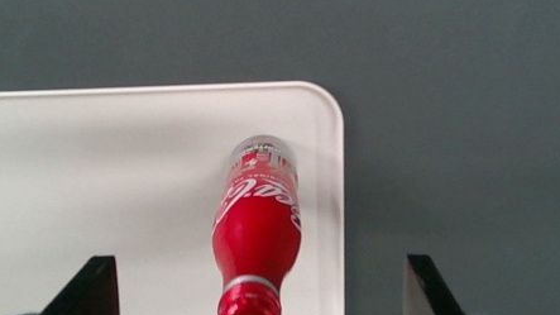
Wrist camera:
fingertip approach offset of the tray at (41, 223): 21 centimeters
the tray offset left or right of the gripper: left 18 centimeters
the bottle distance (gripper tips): 8 centimeters
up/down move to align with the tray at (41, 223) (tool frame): down 7 centimeters
